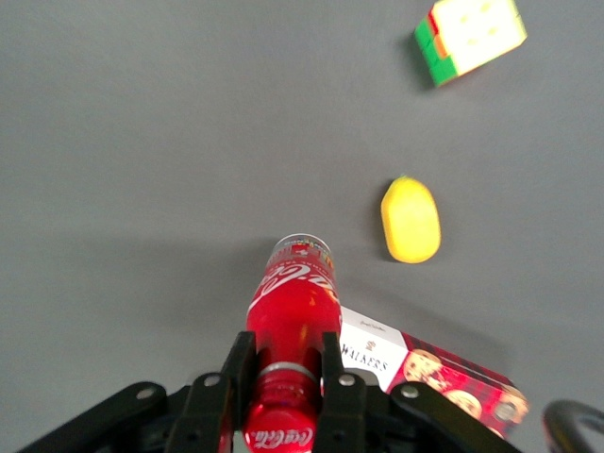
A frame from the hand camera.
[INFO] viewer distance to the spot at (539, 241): 38cm
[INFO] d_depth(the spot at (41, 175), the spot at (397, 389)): 27cm
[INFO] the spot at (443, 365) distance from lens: 37cm
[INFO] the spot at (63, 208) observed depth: 38cm
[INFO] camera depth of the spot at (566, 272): 39cm
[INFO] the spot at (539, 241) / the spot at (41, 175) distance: 52cm
